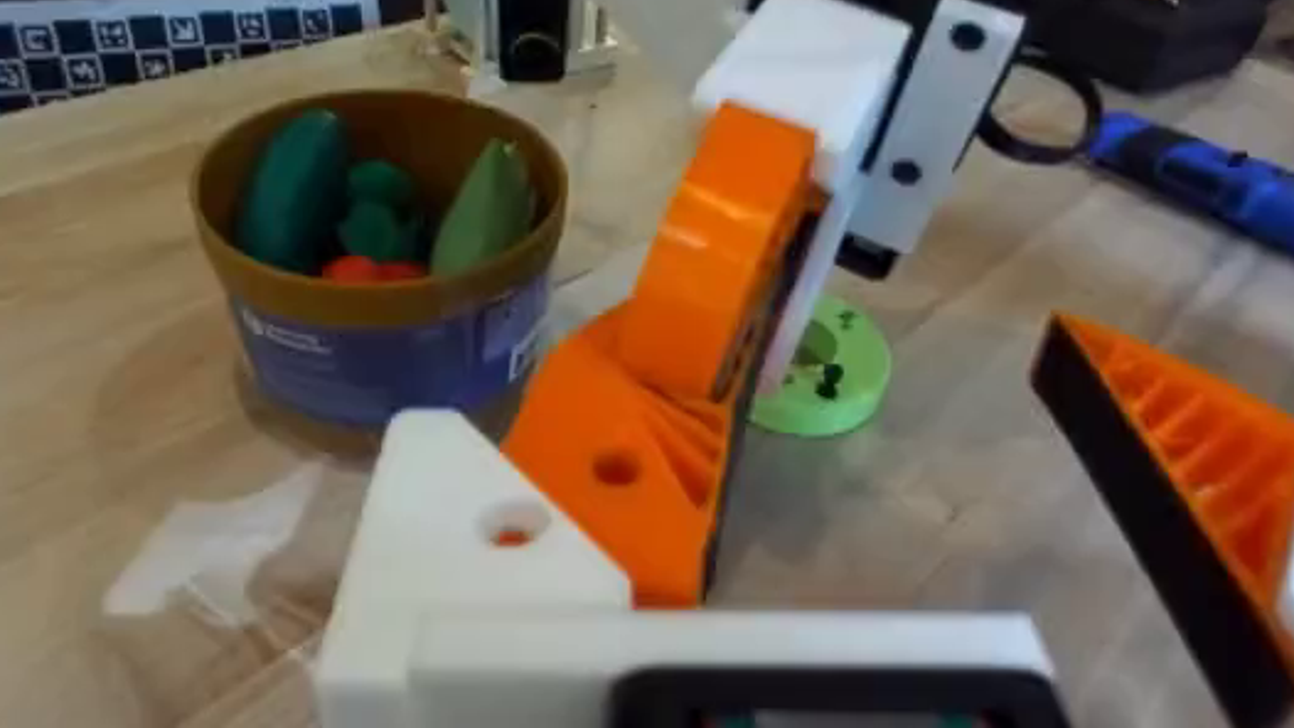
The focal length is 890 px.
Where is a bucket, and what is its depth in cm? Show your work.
Pixel: (367, 350)
Edges: (207, 258), (552, 258)
Span in the image = 552 - 207 = 345 px
Physical span ≈ 11.4 cm
Distance from the camera = focal length · physical span / span in the image = 890 · 11.4 / 345 = 29.4 cm
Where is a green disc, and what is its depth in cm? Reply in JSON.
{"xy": [825, 399], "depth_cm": 38.3}
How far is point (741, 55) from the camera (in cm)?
17.9
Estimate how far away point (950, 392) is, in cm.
42.6
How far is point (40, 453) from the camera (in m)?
0.343
